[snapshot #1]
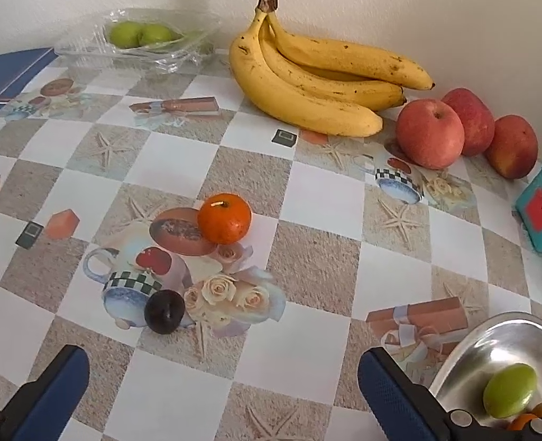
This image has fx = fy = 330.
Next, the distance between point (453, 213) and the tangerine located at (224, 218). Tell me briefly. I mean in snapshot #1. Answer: roughly 21.6 centimeters
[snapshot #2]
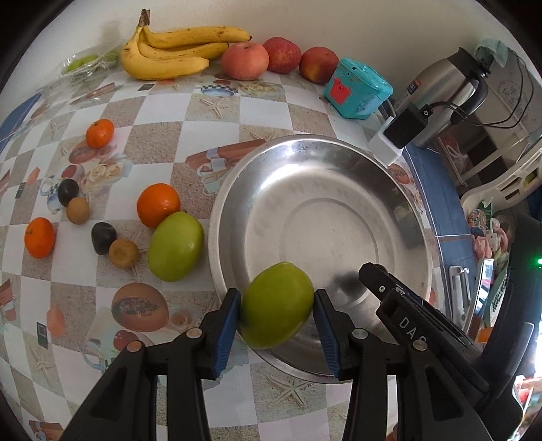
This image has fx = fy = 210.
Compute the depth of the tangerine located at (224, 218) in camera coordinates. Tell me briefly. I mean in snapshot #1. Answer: Approximately 20.9 centimeters.
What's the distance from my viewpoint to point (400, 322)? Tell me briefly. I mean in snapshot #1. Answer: About 21.2 centimeters.
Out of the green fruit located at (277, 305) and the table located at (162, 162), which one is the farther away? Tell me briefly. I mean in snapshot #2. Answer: The table, I'd say.
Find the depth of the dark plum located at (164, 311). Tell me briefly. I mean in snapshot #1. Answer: Estimated at 17.5 centimeters.
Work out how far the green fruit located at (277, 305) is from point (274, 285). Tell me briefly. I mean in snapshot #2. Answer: That's roughly 0.9 centimeters.
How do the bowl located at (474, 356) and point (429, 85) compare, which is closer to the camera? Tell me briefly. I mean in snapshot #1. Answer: Closer: the bowl located at (474, 356)
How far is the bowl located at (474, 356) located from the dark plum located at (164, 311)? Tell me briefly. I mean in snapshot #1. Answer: About 21.8 centimeters, straight-line.
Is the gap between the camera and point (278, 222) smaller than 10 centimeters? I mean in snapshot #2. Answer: no
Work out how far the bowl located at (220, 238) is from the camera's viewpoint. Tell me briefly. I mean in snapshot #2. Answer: About 13.8 centimeters.
